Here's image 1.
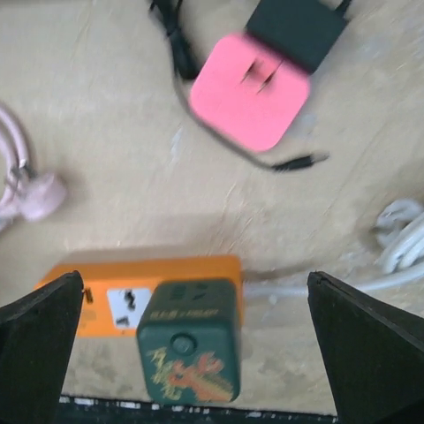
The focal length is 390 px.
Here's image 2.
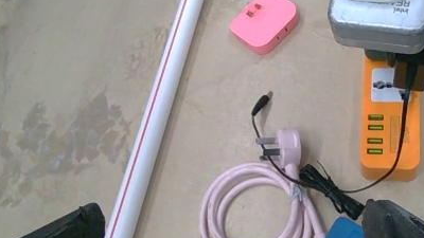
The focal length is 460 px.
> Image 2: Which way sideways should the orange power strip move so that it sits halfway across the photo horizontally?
left
